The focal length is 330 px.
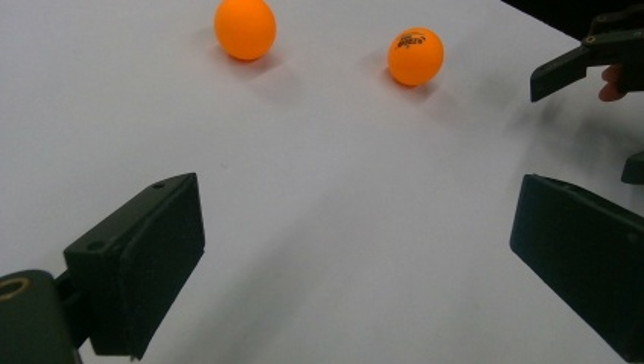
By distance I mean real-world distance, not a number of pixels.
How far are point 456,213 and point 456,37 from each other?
0.205 metres

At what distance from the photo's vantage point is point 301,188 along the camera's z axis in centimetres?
18.0

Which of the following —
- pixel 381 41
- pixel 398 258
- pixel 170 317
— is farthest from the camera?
pixel 381 41

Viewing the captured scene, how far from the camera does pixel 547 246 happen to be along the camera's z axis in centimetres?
8.4

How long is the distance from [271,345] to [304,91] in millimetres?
157

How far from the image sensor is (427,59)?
227 millimetres

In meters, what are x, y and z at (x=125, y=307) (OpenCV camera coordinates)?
(-0.037, 0.023, 0.061)

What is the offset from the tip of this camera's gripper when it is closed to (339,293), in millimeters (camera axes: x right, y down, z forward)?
(-2, 50, 41)

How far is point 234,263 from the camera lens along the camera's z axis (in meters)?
0.149

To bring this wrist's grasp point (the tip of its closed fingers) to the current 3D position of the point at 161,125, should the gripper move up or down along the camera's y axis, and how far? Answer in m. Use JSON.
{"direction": "up", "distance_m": 0.034}

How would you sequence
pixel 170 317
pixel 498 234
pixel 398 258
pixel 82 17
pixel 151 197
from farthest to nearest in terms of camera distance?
pixel 82 17
pixel 498 234
pixel 398 258
pixel 170 317
pixel 151 197

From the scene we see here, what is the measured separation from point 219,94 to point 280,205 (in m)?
0.086

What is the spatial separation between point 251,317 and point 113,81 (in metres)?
0.159

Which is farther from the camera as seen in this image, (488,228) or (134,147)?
(488,228)

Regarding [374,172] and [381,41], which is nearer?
[374,172]

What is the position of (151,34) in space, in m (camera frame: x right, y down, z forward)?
(-0.116, -0.101, 0.222)

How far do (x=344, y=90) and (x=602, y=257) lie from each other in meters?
0.188

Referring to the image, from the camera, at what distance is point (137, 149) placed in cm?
17.1

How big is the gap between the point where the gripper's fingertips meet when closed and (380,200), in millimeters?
80

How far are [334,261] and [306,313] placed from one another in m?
0.028

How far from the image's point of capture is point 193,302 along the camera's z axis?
0.136 meters

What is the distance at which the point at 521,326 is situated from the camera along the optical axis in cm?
16.3

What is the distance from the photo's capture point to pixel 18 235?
0.136 metres

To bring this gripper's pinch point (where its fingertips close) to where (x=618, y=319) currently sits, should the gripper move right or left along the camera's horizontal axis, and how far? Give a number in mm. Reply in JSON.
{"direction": "right", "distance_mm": 52}

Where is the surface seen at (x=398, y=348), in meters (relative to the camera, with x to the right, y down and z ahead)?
(0.034, 0.073, 0.144)

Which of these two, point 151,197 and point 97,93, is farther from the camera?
point 97,93

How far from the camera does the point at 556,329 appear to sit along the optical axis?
0.166 metres
